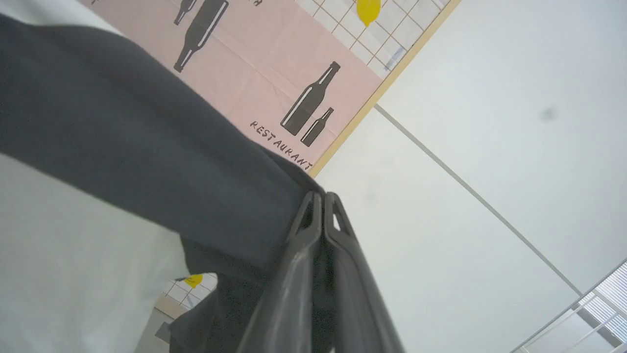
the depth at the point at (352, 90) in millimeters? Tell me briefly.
Looking through the camera, the point at (352, 90) is about 581 mm away.

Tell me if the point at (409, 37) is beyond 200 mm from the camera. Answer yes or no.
Yes

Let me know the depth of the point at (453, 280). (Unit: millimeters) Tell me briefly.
Seen from the camera, the point at (453, 280) lies at a depth of 897 mm.

